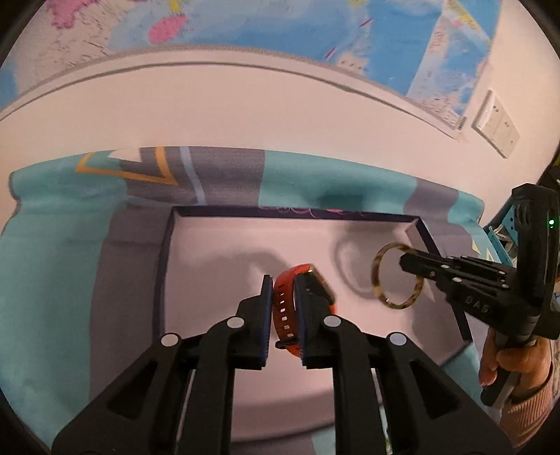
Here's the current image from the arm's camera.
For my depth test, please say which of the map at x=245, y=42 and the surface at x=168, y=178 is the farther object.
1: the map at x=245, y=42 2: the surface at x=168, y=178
2
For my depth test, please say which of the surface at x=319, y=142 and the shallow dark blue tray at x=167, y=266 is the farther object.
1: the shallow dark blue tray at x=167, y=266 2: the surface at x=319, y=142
2
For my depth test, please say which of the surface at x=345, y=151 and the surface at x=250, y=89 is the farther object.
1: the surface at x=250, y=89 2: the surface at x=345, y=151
2
